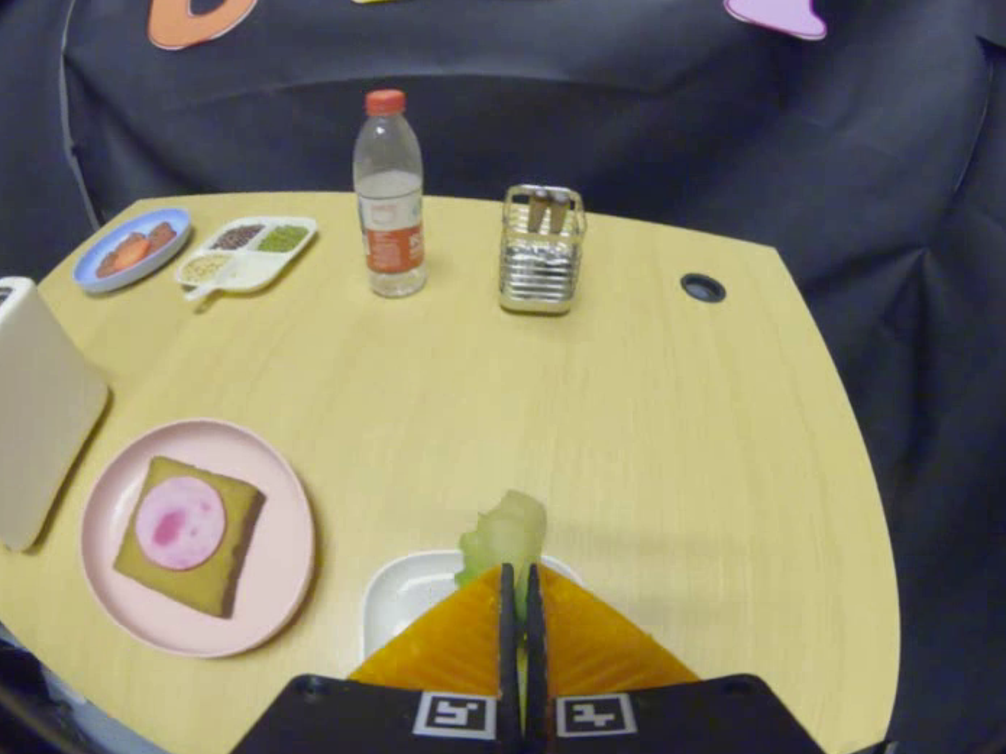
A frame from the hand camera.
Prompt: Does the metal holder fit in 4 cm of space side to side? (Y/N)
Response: N.

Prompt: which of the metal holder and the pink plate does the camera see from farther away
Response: metal holder

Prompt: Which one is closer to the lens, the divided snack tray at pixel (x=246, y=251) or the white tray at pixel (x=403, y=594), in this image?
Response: white tray

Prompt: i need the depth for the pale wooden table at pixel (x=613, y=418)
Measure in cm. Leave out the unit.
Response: 36.8

